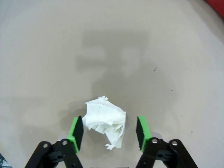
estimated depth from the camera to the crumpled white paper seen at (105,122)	131 millimeters.
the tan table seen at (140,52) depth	148 millimeters.
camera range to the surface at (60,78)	154 millimeters.
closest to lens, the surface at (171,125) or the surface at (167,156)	The surface at (167,156).
